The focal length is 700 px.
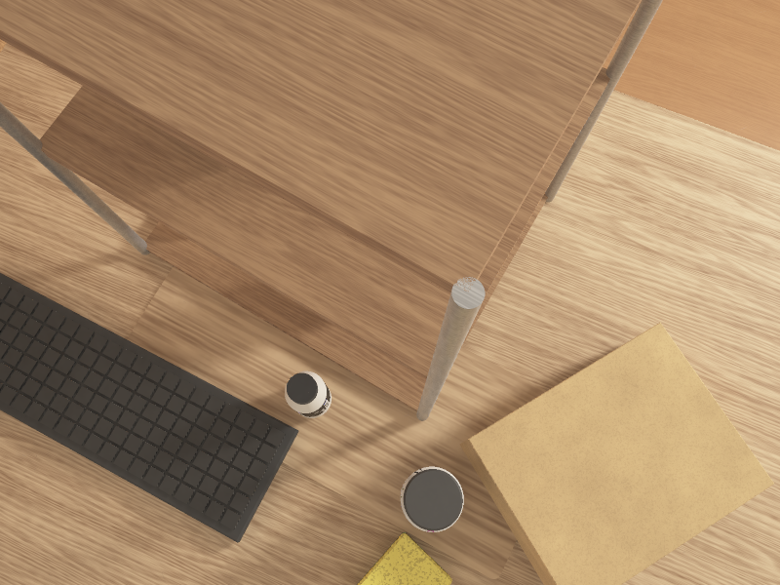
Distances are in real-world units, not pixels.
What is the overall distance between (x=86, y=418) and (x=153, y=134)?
353mm

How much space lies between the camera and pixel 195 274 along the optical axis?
81.0cm

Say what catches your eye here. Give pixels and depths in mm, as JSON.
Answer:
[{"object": "jar", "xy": [432, 499], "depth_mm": 656}, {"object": "bottle", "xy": [307, 394], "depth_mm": 694}]

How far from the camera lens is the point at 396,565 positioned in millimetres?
716

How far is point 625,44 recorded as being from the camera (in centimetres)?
54.5

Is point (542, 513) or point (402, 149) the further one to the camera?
point (542, 513)

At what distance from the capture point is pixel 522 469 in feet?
2.20

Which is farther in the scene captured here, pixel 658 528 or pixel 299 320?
pixel 299 320

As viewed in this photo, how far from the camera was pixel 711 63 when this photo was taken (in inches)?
63.26

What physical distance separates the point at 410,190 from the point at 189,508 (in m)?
0.57

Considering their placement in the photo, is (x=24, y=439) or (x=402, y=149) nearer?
(x=402, y=149)

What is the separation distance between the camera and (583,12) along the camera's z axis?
315 millimetres

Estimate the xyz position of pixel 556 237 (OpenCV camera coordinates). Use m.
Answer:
(0.197, -0.065, 0.836)

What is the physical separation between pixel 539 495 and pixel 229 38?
51.1 centimetres

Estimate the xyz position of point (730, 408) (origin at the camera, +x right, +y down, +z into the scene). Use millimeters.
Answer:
(378, 128, 781)

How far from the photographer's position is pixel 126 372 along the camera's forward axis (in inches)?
30.68

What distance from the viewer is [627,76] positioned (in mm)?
1600

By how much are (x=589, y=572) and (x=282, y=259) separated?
401mm
